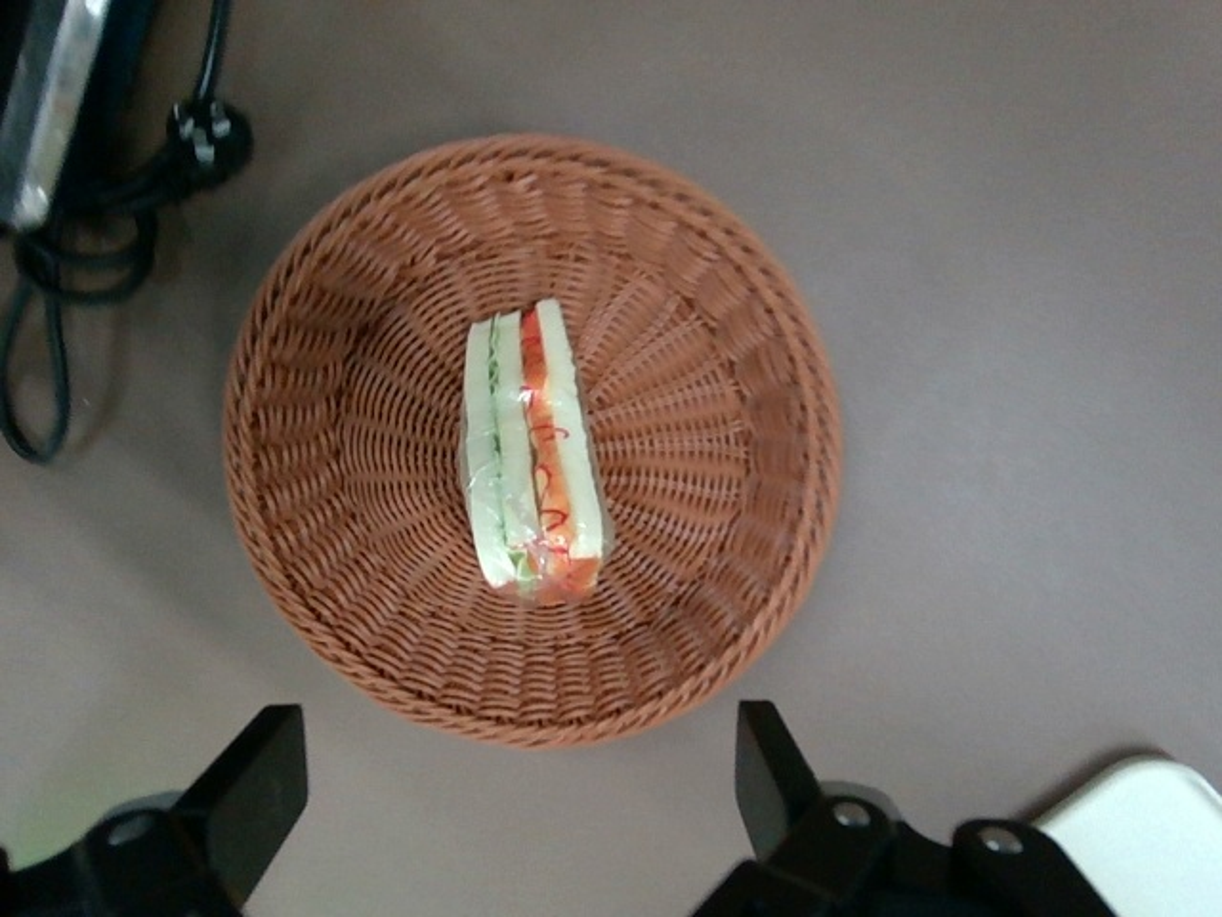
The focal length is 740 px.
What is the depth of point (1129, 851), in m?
0.420
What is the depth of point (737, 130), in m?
0.363
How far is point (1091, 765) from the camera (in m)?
0.416
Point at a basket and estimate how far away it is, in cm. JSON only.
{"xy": [707, 377], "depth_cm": 37.7}
